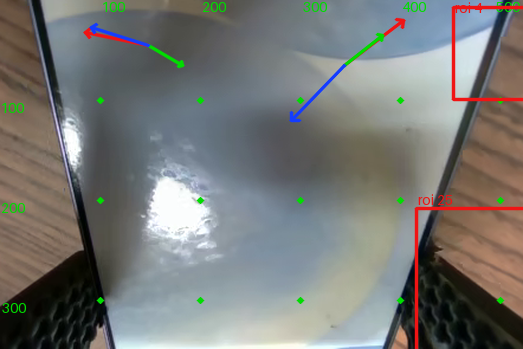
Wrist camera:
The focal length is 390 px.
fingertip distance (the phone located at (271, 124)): 5 centimeters.
